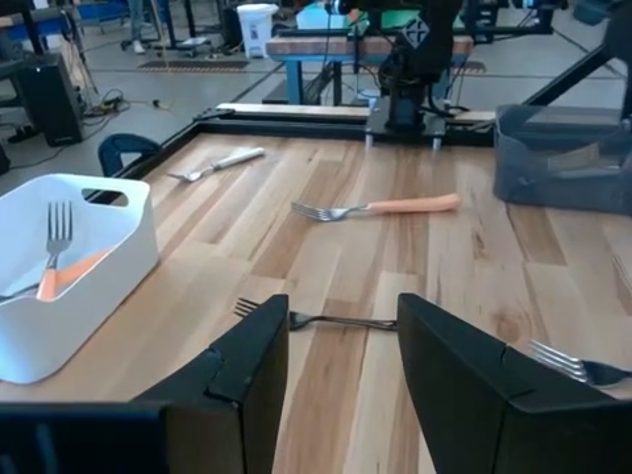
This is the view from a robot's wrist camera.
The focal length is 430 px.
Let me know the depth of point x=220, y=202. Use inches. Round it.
About 22 inches from the camera.

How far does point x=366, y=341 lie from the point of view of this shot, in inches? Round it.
I'd estimate 13 inches.

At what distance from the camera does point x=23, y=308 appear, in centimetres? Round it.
That's 28 centimetres.

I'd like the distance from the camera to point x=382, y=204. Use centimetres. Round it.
Close to 51 centimetres.

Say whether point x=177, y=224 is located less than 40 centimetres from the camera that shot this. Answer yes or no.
No.

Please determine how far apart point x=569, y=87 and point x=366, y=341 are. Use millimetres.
508 millimetres

